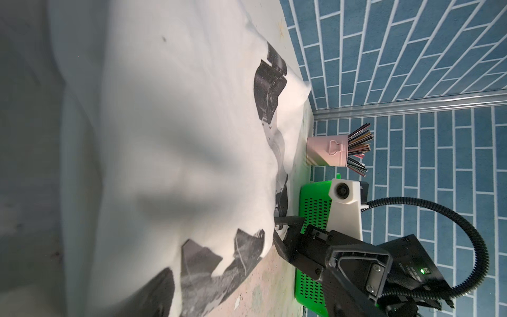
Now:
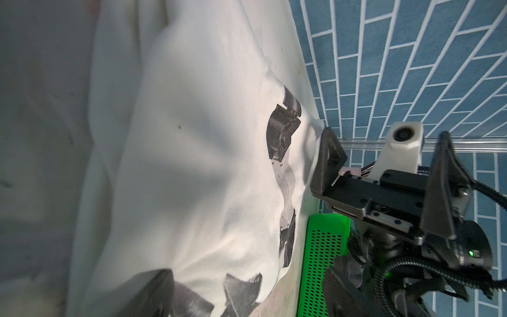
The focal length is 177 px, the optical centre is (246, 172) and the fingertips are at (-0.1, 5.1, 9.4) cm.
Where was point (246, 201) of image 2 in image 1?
[243, 157]
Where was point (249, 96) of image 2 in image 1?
[231, 46]
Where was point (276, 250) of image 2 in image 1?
[271, 208]
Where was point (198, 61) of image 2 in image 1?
out of view
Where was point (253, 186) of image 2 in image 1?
[247, 143]
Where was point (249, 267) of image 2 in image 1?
[253, 222]
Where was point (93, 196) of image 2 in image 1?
[74, 143]
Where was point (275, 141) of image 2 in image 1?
[263, 101]
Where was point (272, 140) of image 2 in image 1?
[260, 99]
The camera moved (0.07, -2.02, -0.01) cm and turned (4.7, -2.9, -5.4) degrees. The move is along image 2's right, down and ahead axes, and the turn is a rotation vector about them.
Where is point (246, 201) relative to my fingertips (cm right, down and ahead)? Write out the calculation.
Match in image 1: (243, 157)
Lens distortion: small, but non-square pixels can throw off triangulation
Depth: about 13.4 cm
Right of the camera = (x - centre x) * depth / focal length = (246 - 246) * 13.4 / 177 = 0.0 cm
Down from the camera = (y - centre y) * depth / focal length = (201 - 172) * 13.4 / 177 = 2.2 cm
From the fingertips = (right, down, depth) - fingertips = (0.0, 2.2, 13.4) - (-0.1, 5.1, 9.4) = (0.1, -2.9, 4.0) cm
Between the fingers? no
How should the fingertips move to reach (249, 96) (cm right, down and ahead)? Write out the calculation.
Match in image 1: (231, 46)
Lens distortion: small, but non-square pixels can throw off triangulation
Depth: about 13.2 cm
Right of the camera: about 0.2 cm
Down from the camera: about -5.3 cm
From the fingertips = (right, down, depth) - fingertips = (0.2, -5.3, 13.2) - (-0.1, 5.1, 9.4) = (0.3, -10.4, 3.8) cm
Between the fingers? no
